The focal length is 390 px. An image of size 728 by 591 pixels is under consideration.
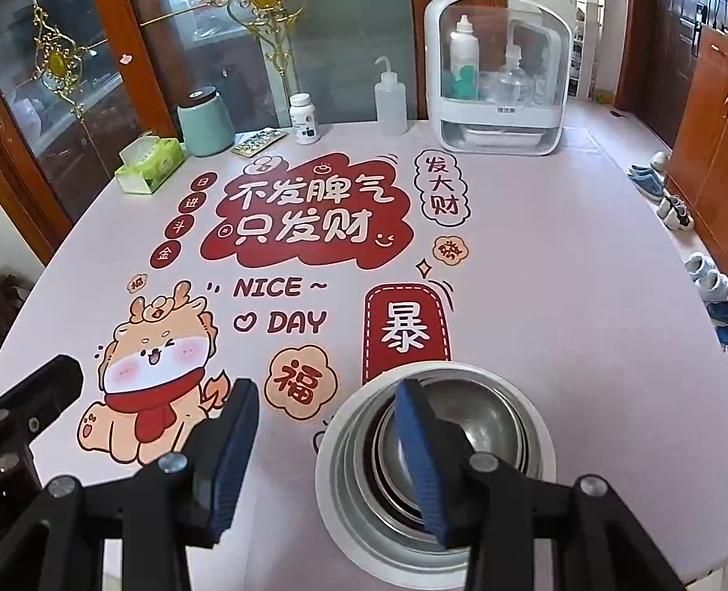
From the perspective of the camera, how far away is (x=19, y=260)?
3.796 feet

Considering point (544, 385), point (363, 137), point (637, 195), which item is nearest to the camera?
point (544, 385)

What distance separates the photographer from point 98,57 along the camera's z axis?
2.204 feet

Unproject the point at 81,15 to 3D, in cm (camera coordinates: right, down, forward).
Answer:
(-68.6, -71.0, 57.2)

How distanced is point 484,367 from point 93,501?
397mm

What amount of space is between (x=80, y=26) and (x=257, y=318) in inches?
36.28

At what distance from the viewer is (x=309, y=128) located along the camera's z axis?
71.8cm

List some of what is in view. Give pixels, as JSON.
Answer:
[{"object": "white bowl", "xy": [363, 510]}]

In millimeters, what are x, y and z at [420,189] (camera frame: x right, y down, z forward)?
(95, -174, 618)

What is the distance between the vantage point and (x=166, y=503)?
0.066 metres

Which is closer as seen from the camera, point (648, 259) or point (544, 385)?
point (544, 385)

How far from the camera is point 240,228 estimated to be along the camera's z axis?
1.933ft

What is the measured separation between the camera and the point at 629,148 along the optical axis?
2.057 meters

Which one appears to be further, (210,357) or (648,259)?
(648,259)

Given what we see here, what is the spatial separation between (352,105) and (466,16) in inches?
14.53

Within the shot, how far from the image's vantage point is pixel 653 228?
53.0cm

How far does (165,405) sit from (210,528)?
0.395 m

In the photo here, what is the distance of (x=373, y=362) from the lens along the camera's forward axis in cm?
42.3
